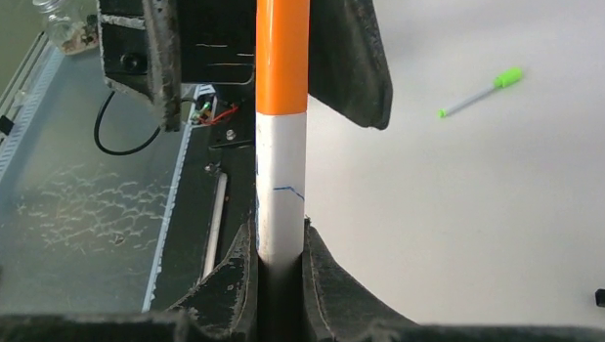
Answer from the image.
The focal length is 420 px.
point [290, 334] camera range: 11.3 centimeters
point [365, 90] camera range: 12.6 centimeters
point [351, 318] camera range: 7.4 centimeters
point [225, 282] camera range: 9.2 centimeters
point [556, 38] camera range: 53.1 centimeters
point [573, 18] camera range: 54.4 centimeters
